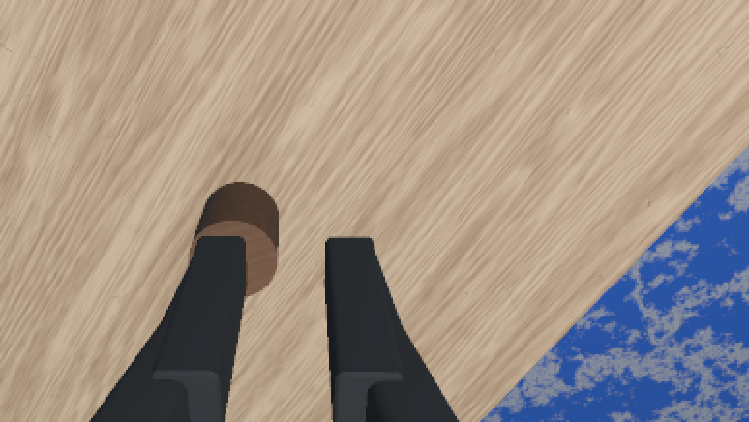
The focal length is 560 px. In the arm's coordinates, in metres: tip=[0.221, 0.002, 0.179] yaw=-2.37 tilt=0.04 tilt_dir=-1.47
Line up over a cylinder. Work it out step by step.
Cylinder: at (244, 219)
Going straight down, the gripper lands at: (286, 133)
Error right in the picture ≈ -0.014 m
Error up in the picture ≈ -0.020 m
Picture right, in the arm's axes = (cos(yaw), sin(yaw)) = (cos(-2.37), sin(-2.37)) = (-0.717, -0.697)
Picture up, in the arm's axes = (-sin(yaw), cos(yaw)) = (0.697, -0.717)
Move = error right × picture right + error up × picture up = -0.014 × (-0.717, -0.697) + (-0.020) × (0.697, -0.717) = (-0.004, 0.024) m
New position = tip + move = (0.221, 0.002) + (-0.004, 0.024) = (0.217, 0.026) m
Length of the move = √((-0.004)² + 0.024²) = 0.024 m
Lined up already (within 0.02 m)? 0.024 ≥ 0.02, so no
